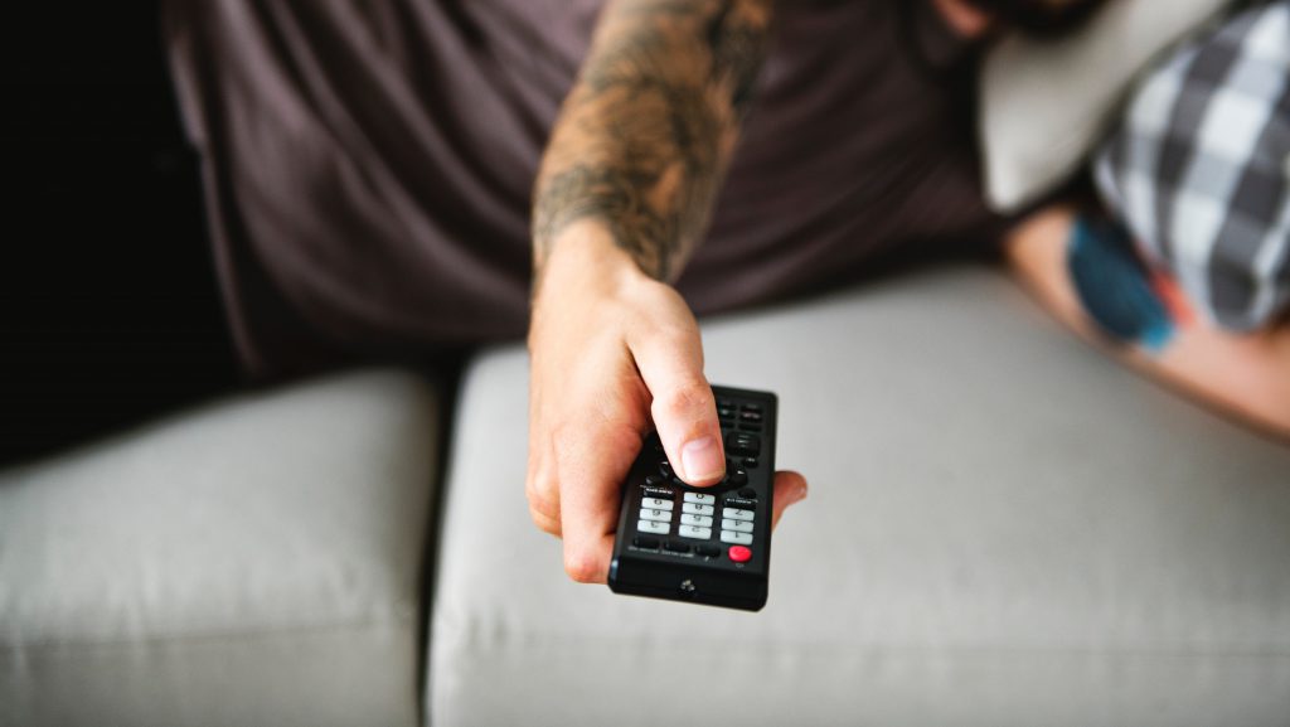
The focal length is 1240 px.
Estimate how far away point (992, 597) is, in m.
0.52
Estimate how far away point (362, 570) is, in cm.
53.8
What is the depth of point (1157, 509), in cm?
55.8
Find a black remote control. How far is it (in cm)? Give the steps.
Position in the image: (702, 518)
Opposite edges: (658, 595), (769, 394)
Apparent span = √((769 - 658)² + (595 - 394)²) = 230 px
Physical span ≈ 7.2 cm
Distance = focal length × physical span / apparent span = 1240 × 7.2 / 230 = 38.8 cm
